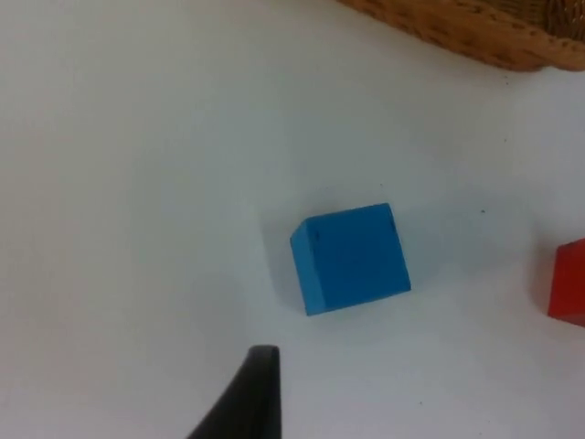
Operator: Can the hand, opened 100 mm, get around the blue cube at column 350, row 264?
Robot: yes
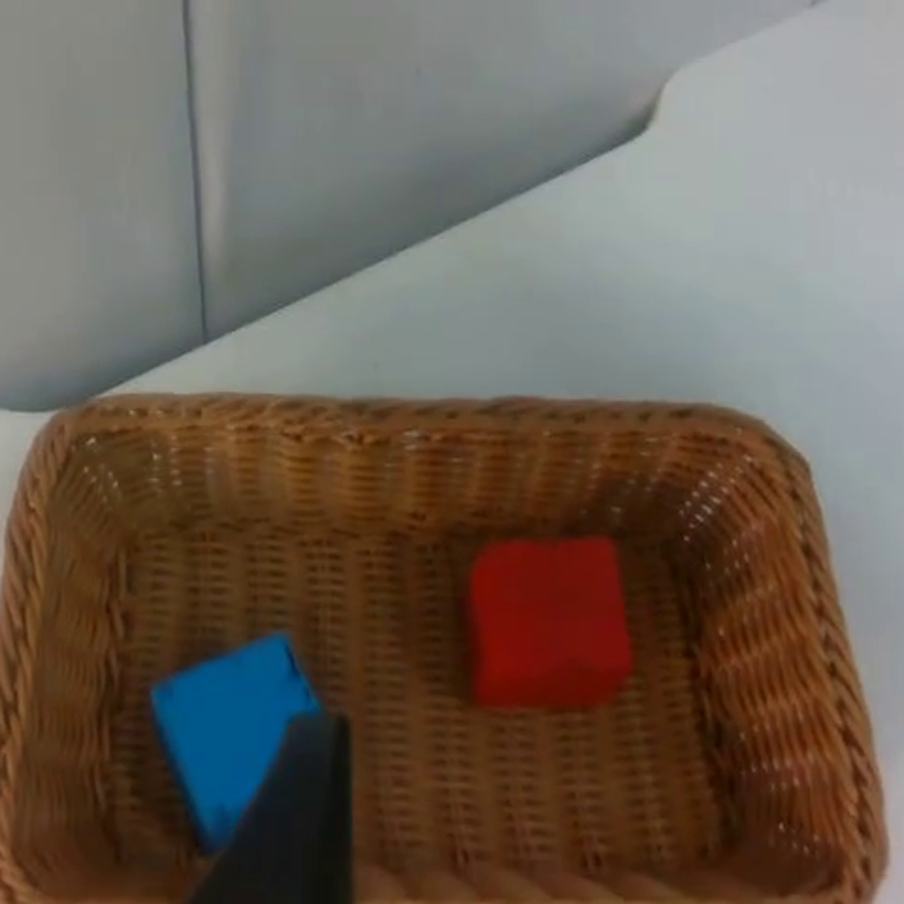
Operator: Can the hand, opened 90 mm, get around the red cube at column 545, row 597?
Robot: yes
